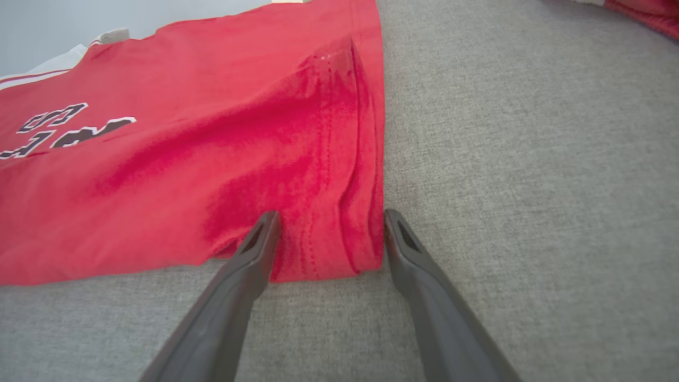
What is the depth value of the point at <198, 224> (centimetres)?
11 cm
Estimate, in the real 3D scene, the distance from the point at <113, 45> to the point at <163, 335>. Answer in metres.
0.28 m
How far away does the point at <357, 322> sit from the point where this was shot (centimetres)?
9 cm
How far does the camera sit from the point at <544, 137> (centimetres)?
10 cm
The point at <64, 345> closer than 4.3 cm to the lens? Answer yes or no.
no
